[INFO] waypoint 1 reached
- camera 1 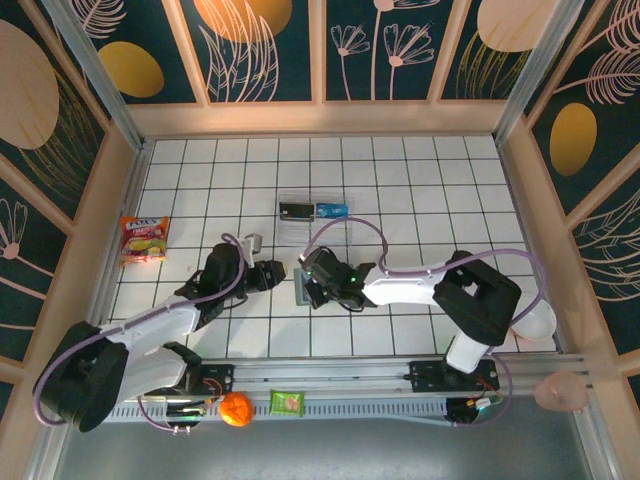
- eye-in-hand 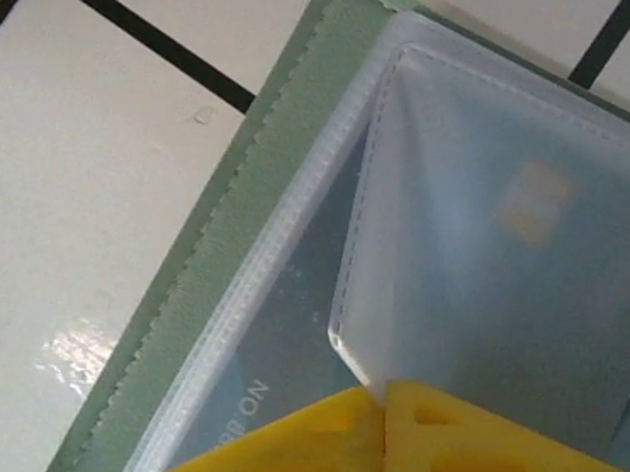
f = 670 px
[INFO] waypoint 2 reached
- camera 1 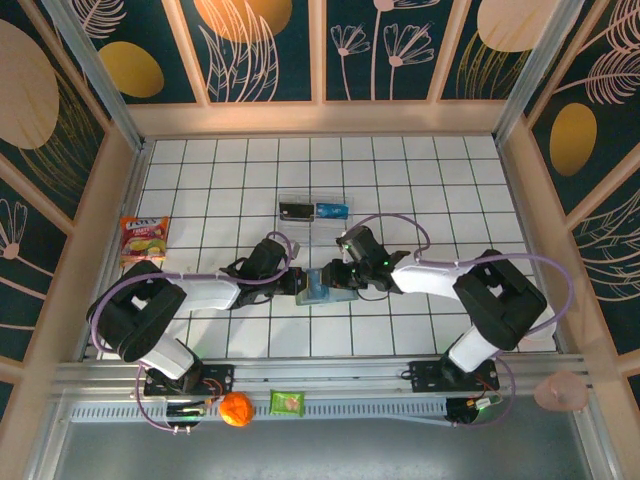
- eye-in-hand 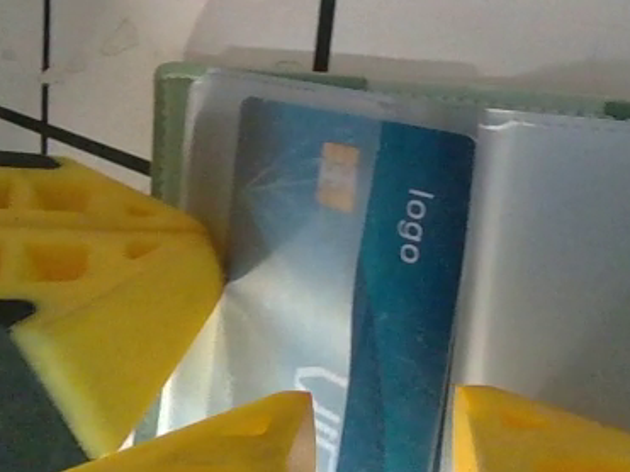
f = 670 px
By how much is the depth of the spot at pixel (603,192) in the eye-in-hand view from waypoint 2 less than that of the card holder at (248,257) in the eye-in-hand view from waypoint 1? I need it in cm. 3 centimetres
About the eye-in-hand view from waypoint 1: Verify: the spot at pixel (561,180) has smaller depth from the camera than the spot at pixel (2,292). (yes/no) Yes
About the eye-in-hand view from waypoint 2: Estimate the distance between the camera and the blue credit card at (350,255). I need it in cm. Roughly 11 centimetres
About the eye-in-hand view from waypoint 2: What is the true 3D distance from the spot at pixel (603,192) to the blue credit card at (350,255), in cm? Roughly 4 centimetres
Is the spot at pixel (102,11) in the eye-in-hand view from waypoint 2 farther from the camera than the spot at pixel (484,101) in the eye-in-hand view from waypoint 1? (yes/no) Yes
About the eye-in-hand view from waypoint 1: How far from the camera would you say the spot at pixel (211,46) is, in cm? Roughly 12 centimetres
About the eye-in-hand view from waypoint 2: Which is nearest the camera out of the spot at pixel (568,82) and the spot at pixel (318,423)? The spot at pixel (568,82)
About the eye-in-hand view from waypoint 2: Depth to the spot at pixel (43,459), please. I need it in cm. Roughly 12 centimetres
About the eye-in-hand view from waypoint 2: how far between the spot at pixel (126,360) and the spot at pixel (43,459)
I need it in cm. Roughly 2 centimetres
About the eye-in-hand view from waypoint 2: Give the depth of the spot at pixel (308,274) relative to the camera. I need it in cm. Roughly 12 centimetres
